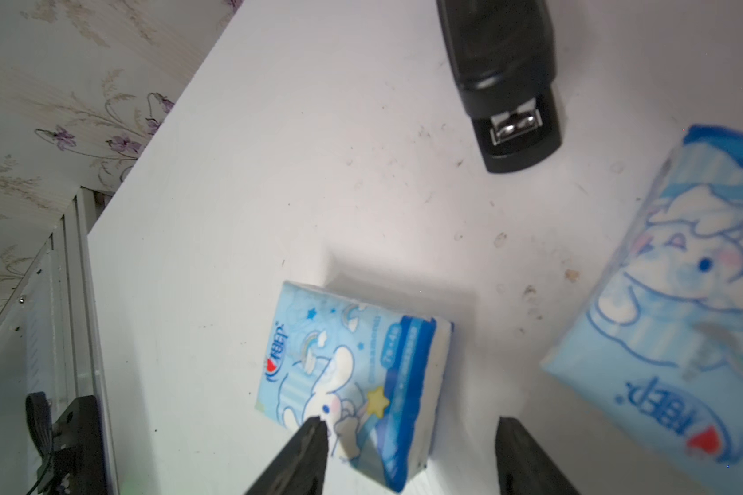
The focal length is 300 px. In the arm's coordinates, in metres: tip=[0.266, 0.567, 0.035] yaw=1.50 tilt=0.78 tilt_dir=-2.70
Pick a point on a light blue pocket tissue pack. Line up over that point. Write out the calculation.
Light blue pocket tissue pack: pixel (354, 359)
Where the gripper would land: (405, 434)
Offset right in the image ≈ -0.018 m
Offset up in the image ≈ 0.021 m
Image right, in the arm's axes = (cos(yaw), sin(yaw)) = (cos(1.50), sin(1.50)) = (0.071, 0.997)
Image up, in the arm's axes = (-sin(yaw), cos(yaw)) = (-0.997, 0.071)
Move = offset right * image right + offset up * image up = -0.018 * (0.071, 0.997) + 0.021 * (-0.997, 0.071) = (-0.022, -0.016) m
Goal = tip + move = (0.266, 0.567) + (-0.022, -0.016) = (0.244, 0.551) m
Length of the move = sqrt((-0.022)^2 + (-0.016)^2) = 0.027 m
Lined up to begin with (within 0.02 m)? 0.027 >= 0.02, so no
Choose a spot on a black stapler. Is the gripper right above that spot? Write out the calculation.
Black stapler: pixel (499, 34)
Where the gripper would land: (405, 434)
Offset right in the image ≈ 0.038 m
Offset up in the image ≈ 0.104 m
Image right, in the arm's axes = (cos(yaw), sin(yaw)) = (cos(1.50), sin(1.50)) = (0.071, 0.997)
Image up, in the arm's axes = (-sin(yaw), cos(yaw)) = (-0.997, 0.071)
Move = offset right * image right + offset up * image up = 0.038 * (0.071, 0.997) + 0.104 * (-0.997, 0.071) = (-0.101, 0.045) m
Goal = tip + move = (0.266, 0.567) + (-0.101, 0.045) = (0.165, 0.612) m
Length of the move = sqrt((-0.101)^2 + 0.045^2) = 0.111 m
Lined up (within 0.02 m)? 0.111 >= 0.02, so no
